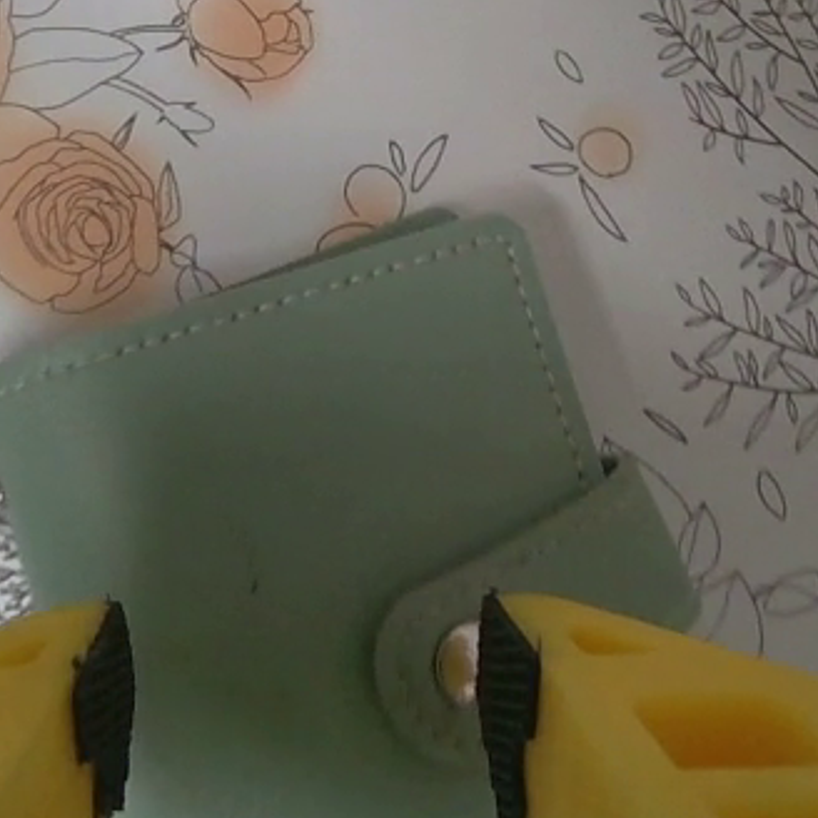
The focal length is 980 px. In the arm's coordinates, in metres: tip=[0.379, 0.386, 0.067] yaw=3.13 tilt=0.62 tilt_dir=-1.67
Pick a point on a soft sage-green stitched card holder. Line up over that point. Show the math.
Soft sage-green stitched card holder: pixel (265, 447)
Where the gripper would land: (292, 601)
Offset right in the picture ~ -0.003 m
Offset up in the picture ~ 0.019 m
Picture right, in the arm's axes = (cos(yaw), sin(yaw)) = (cos(3.13), sin(3.13)) = (-1.000, 0.012)
Picture up, in the arm's axes = (-sin(yaw), cos(yaw)) = (-0.012, -1.000)
Move = offset right * picture right + offset up * picture up = -0.003 * (-1.000, 0.012) + 0.019 * (-0.012, -1.000) = (0.003, -0.019) m
Target = tip + move = (0.379, 0.386) + (0.003, -0.019) = (0.382, 0.367) m
Length of the move = sqrt(0.003**2 + (-0.019)**2) = 0.019 m
Lined up to begin with (within 0.02 m)? 0.019 < 0.02, so yes
